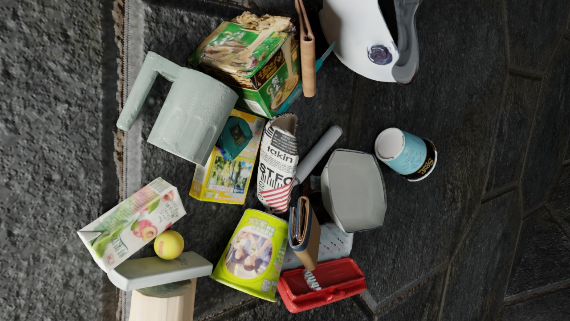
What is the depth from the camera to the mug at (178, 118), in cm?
51.7
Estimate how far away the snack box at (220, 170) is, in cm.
61.2
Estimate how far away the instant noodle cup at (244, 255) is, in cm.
65.3
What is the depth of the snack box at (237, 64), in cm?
56.9
